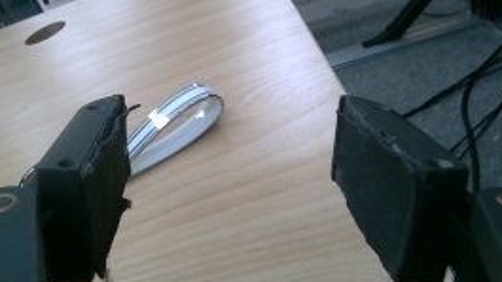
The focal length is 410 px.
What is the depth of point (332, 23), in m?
1.53
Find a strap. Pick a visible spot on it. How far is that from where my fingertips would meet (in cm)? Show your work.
Where the fingertips would meet: at (230, 127), depth ~ 11.2 cm
Strap: at (146, 156), depth ~ 20.9 cm
Forward = object depth - fingertip depth = 20.9 - 11.2 = 9.7 cm
Right of the fingertips ~ -3.5 cm
Down from the fingertips ~ 2.0 cm
Distance = sqrt(forward**2 + right**2 + down**2) = sqrt(9.7**2 + (-3.5)**2 + 2.0**2) = 10.5 cm
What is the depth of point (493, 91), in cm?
102.8
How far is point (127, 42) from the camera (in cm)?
35.1
